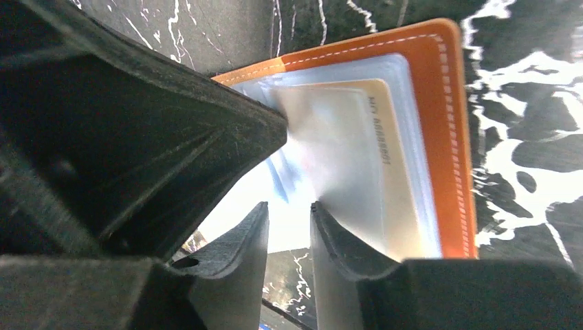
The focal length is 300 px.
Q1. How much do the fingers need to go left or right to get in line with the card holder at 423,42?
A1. right: 38 mm

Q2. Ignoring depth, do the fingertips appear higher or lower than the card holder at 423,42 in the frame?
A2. lower

